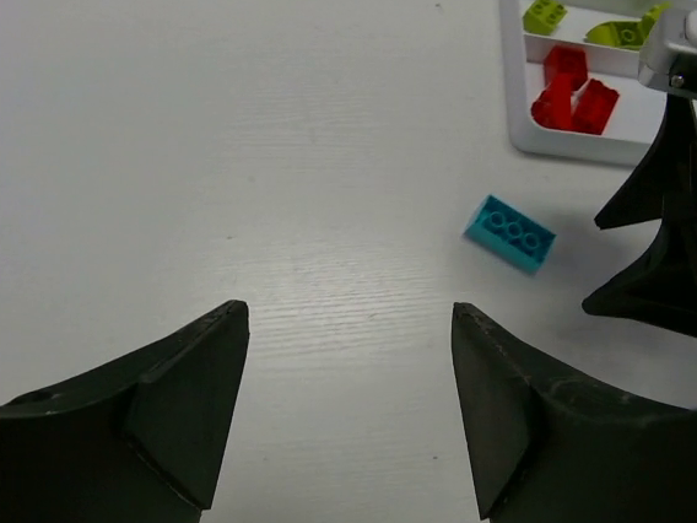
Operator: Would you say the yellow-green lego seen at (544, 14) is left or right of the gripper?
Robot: right
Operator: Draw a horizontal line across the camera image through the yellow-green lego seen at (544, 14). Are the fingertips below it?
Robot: yes
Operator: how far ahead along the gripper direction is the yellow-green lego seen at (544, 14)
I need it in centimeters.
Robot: 39.4 cm
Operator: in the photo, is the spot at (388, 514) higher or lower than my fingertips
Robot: lower
